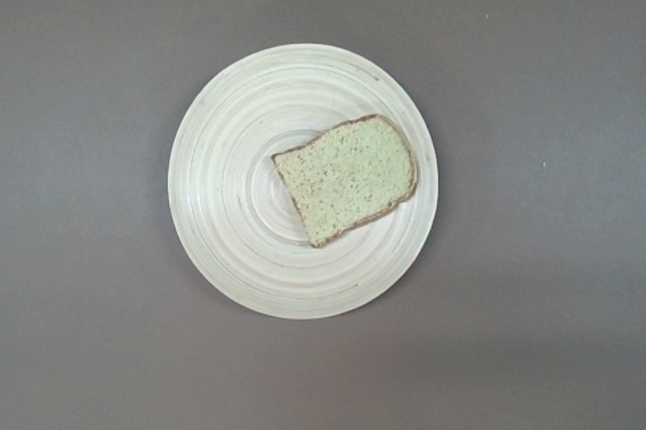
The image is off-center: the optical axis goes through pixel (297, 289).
> I need the 3D location of the bread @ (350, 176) in the camera's coordinate frame (x right, y down, z forward). What is it in centimeters?
(6.0, -12.6, 57.5)
